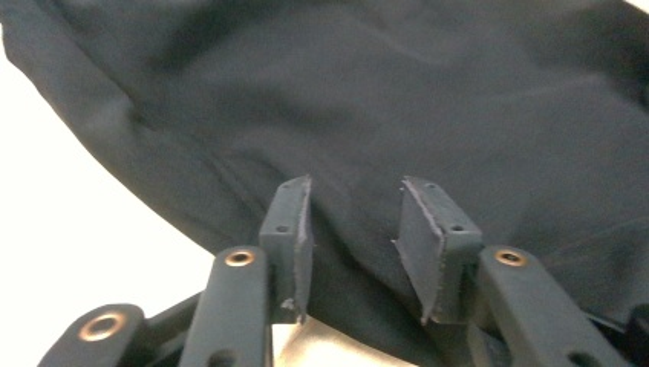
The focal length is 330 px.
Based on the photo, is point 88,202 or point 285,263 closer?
point 285,263

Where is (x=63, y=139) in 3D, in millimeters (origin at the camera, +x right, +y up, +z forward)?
(-116, 20, 147)

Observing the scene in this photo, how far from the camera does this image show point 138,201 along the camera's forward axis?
129mm

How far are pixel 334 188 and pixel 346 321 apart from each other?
61 mm

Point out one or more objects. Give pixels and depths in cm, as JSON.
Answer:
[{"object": "dark cloth", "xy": [383, 92], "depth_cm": 18.5}]

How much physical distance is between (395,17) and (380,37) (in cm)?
2.1

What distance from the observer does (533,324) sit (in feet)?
0.170

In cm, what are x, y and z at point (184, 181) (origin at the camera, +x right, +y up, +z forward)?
(-5.6, 0.1, 13.3)

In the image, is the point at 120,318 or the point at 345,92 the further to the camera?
the point at 345,92

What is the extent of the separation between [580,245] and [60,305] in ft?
0.670

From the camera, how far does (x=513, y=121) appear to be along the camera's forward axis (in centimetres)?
18.3

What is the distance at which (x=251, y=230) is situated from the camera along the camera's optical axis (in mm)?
121

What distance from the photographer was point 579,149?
0.177m

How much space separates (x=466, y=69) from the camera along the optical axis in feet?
0.652

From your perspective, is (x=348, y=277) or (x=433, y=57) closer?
(x=348, y=277)

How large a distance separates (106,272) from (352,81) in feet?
0.484

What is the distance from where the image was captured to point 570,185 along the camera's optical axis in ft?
0.535

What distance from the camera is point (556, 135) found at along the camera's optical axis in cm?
18.1
